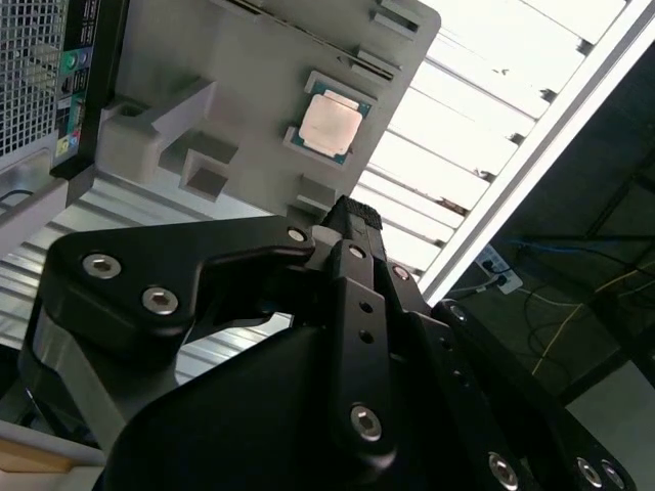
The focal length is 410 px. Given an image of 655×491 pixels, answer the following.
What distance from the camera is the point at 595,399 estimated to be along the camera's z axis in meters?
1.587

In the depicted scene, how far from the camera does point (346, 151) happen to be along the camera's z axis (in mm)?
337

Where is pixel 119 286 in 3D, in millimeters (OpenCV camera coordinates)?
(-36, 8, 71)

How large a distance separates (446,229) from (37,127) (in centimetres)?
34.4

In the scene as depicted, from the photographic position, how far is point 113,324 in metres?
0.067

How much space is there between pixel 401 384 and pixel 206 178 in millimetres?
303

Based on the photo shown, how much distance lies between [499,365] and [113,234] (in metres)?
0.098

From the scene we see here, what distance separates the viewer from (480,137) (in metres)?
0.345

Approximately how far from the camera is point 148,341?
0.220ft

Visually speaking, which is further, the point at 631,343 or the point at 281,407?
the point at 631,343

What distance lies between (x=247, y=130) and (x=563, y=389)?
1.833m

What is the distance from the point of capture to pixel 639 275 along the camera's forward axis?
1321 millimetres

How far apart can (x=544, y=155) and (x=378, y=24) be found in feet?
0.593

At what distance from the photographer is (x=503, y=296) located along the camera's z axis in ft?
4.609

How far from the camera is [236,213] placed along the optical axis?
0.393 m

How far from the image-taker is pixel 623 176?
115.3 centimetres

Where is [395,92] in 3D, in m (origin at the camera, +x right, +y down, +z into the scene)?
(0.055, -0.119, 0.321)

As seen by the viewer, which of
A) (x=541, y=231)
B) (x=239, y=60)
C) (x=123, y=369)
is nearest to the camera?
(x=123, y=369)

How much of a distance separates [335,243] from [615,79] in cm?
31.3

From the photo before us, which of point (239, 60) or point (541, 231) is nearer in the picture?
point (239, 60)

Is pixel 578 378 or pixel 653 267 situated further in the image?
pixel 578 378

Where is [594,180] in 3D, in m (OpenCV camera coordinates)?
(0.778, -0.180, 1.164)

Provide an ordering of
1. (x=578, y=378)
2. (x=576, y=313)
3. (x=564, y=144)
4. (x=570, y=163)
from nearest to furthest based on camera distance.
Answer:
(x=564, y=144), (x=570, y=163), (x=576, y=313), (x=578, y=378)
